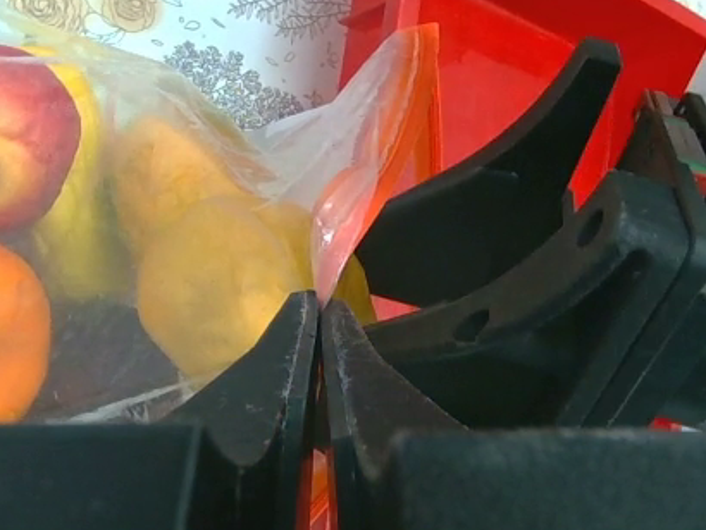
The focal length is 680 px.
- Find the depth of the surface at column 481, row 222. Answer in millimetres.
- Roughly 215 millimetres.
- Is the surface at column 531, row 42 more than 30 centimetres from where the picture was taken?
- Yep.
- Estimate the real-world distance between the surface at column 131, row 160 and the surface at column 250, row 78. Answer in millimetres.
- Roughly 134 millimetres.
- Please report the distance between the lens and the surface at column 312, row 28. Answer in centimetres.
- Roughly 38.7 centimetres.
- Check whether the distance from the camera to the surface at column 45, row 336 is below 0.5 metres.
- Yep.
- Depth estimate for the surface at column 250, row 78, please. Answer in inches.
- Roughly 14.4 inches.
